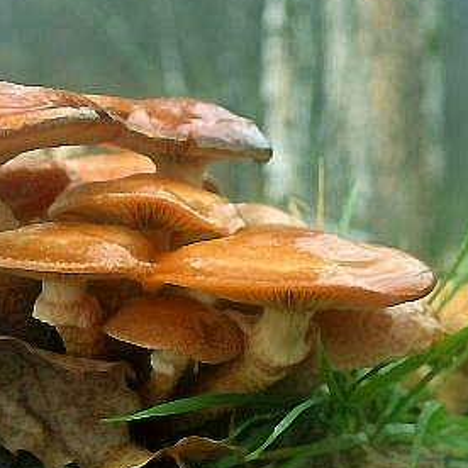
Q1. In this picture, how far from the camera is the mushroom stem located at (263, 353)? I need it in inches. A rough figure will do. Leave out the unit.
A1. 10

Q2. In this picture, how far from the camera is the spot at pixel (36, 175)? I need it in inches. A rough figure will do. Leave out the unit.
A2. 11

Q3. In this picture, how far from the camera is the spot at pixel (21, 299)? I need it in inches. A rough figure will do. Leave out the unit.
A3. 11

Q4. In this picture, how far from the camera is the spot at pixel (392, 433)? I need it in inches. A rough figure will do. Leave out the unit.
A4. 11

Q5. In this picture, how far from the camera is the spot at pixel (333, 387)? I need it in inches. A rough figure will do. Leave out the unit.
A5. 11

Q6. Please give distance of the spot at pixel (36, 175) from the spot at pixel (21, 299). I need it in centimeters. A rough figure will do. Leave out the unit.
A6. 3

